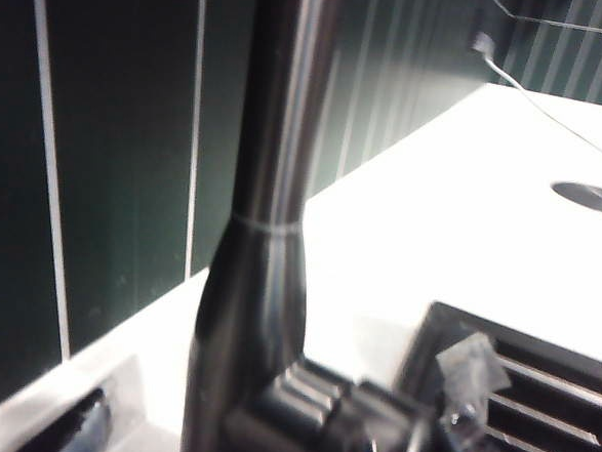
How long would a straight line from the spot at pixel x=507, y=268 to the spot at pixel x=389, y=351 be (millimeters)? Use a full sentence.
The spot at pixel x=507, y=268 and the spot at pixel x=389, y=351 are 217 millimetres apart.
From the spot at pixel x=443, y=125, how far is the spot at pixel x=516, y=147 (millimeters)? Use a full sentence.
Taking depth into account, the spot at pixel x=443, y=125 and the spot at pixel x=516, y=147 are 169 millimetres apart.
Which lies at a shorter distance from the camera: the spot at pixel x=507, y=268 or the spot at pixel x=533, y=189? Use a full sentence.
Looking at the spot at pixel x=507, y=268 and the spot at pixel x=533, y=189, the camera sits closer to the spot at pixel x=507, y=268.
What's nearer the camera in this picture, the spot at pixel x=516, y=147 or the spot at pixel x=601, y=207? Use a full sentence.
Of the two, the spot at pixel x=516, y=147 and the spot at pixel x=601, y=207, the one nearest the camera is the spot at pixel x=601, y=207.
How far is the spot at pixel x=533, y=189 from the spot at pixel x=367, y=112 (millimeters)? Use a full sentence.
A string stretched from the spot at pixel x=533, y=189 to the spot at pixel x=367, y=112 would measure 426 millimetres.
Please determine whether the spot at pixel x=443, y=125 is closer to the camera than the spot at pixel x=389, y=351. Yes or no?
no
